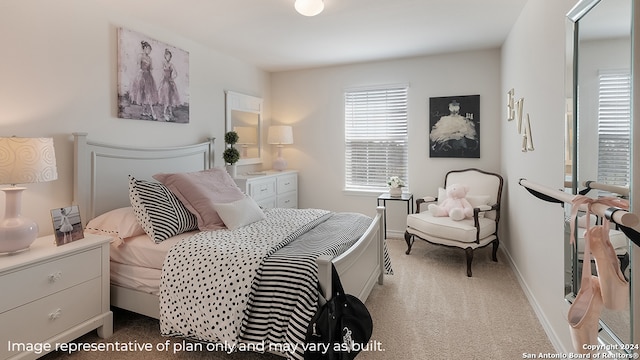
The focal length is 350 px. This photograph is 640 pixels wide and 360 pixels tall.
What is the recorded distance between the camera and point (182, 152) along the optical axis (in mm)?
3588

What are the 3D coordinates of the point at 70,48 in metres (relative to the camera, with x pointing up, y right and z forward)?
(1.00, -1.89, 2.63)

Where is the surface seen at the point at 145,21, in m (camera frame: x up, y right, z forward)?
(1.46, -1.60, 3.19)

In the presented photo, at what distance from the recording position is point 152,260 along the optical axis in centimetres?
228

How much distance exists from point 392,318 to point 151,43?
126 inches

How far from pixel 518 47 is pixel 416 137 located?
1.68 m

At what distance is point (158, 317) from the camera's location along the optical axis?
7.38 feet

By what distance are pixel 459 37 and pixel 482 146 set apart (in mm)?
1355

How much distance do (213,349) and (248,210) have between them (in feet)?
3.33

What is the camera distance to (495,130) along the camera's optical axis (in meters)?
4.23

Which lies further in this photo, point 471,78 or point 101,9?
point 471,78

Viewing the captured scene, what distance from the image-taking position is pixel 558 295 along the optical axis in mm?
2014

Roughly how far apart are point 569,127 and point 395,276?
2097 mm

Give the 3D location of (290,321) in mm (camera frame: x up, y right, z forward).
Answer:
(-723, -151, 1770)

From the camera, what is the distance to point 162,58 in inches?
133

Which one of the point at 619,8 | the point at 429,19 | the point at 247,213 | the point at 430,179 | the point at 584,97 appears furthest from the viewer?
the point at 430,179

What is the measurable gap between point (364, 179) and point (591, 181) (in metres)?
3.57

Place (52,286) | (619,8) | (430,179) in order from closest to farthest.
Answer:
1. (619,8)
2. (52,286)
3. (430,179)

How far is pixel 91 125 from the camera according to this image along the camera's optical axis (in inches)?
110

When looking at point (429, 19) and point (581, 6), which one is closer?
point (581, 6)

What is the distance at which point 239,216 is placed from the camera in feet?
8.64

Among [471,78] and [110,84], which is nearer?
[110,84]

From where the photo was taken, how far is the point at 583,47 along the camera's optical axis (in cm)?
152
